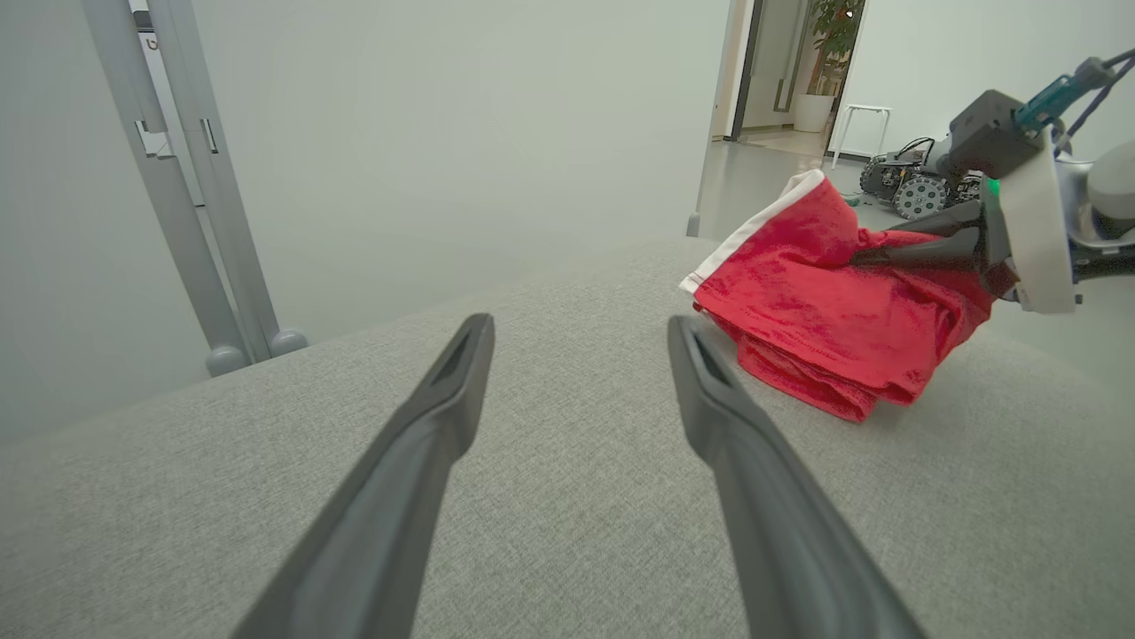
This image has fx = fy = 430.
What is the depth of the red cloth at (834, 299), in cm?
26.4
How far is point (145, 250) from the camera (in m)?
0.45
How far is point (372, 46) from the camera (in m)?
0.52
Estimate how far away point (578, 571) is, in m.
0.17
